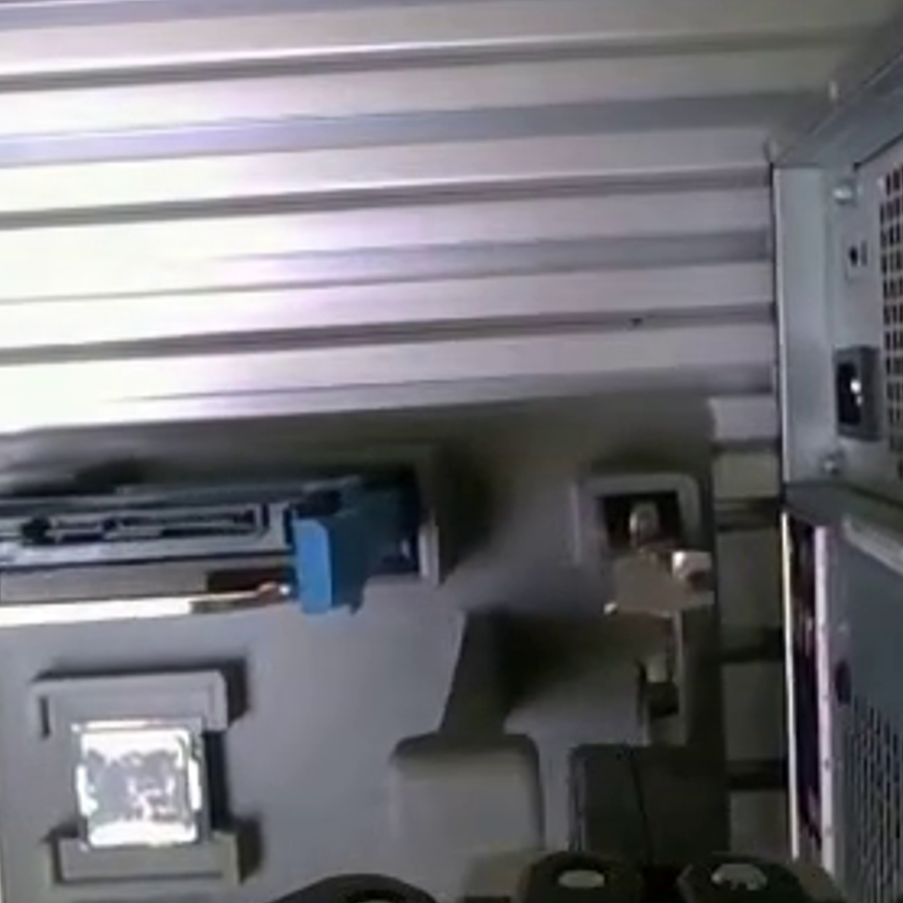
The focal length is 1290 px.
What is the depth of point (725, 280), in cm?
37.5
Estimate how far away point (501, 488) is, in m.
0.37
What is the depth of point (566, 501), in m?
0.37
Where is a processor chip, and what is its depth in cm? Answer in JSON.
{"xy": [138, 771], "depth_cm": 36.2}
